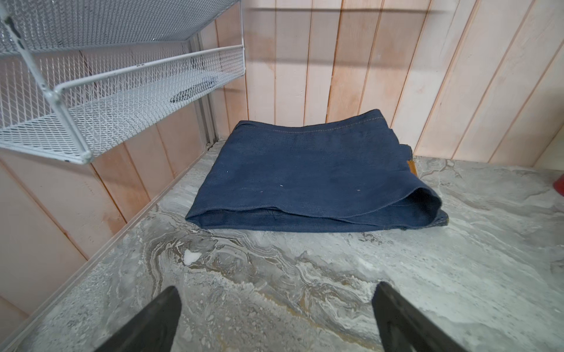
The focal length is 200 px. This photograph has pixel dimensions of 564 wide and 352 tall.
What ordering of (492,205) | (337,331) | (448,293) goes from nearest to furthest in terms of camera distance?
(337,331) < (448,293) < (492,205)

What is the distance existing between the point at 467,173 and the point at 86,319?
0.557 meters

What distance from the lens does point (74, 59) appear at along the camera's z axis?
0.731 feet

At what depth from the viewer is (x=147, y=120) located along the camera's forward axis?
188mm

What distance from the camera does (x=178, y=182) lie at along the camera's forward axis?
34.3cm

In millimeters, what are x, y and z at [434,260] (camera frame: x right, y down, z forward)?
(178, 85, 223)

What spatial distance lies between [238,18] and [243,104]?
0.152 m

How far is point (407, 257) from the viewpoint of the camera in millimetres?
227

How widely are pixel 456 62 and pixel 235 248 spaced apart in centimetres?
46.4

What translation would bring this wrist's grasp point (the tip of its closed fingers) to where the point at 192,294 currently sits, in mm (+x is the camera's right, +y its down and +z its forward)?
(-85, 57, 103)

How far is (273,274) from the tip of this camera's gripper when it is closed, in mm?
127

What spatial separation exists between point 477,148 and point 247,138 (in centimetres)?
46.7

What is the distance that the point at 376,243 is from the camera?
0.796 feet

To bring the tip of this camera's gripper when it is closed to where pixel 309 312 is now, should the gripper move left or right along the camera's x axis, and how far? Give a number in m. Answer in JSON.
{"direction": "right", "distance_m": 0.030}

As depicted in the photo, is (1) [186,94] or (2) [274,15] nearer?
(1) [186,94]

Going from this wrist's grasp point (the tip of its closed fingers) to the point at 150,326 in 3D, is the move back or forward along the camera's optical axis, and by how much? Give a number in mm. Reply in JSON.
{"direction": "back", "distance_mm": 23}

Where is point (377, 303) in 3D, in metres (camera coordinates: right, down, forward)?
(0.046, 0.053, 0.090)

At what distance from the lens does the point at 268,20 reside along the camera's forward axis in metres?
0.374

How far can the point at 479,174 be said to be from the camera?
345 mm

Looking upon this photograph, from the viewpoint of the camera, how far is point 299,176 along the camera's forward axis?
32.5 centimetres

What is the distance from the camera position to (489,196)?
0.302 m

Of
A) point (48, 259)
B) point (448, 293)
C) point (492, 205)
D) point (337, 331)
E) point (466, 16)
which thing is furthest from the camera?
point (466, 16)

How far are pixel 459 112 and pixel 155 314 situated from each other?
0.528 metres

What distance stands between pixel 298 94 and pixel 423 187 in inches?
11.88

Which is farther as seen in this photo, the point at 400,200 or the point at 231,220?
the point at 231,220

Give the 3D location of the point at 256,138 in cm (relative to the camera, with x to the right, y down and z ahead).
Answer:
(-4.1, -7.5, 38.7)

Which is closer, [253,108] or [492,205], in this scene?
[492,205]
